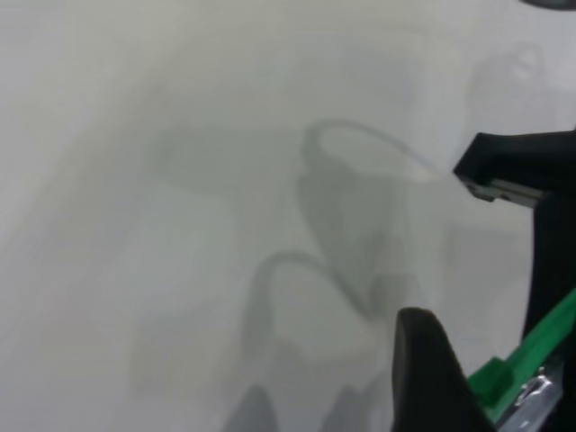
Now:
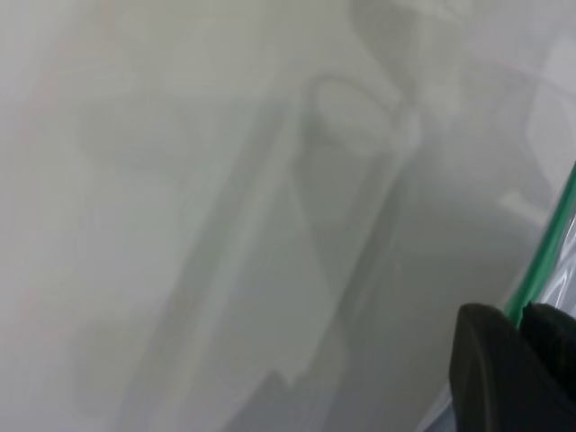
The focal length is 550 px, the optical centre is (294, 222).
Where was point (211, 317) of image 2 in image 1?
out of view
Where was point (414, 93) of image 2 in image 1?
[340, 226]
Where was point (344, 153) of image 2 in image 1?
[246, 317]
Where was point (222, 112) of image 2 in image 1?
[96, 289]
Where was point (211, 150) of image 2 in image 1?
[76, 342]
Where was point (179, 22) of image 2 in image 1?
[54, 187]
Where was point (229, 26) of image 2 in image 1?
[116, 181]
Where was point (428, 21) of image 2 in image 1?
[362, 135]
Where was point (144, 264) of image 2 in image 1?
out of view
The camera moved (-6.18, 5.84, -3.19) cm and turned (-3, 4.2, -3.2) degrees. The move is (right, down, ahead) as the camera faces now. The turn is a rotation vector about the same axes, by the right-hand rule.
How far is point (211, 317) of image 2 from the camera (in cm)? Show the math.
Match in image 1: out of view, so can't triangulate
Estimated depth ≈ 19.8 cm
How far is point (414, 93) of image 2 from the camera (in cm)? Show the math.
Match in image 1: (340, 226)
Lens distortion: small
Corrected for the turn = (340, 226) rotated by (3, -4.2, 3.2) degrees = (300, 199)
Shift in x = 300 − 414 = -114 px
Pixels from centre = 300 − 294 = 6 px
Depth = (focal length × move right − pixels from centre × move ahead) ÷ shift = (550 × (-6.18) − 6 × (-3.19)) ÷ (-114) = (-3399 − (-19.14)) ÷ (-114) = -3379.86 ÷ (-114) = 29.6 cm
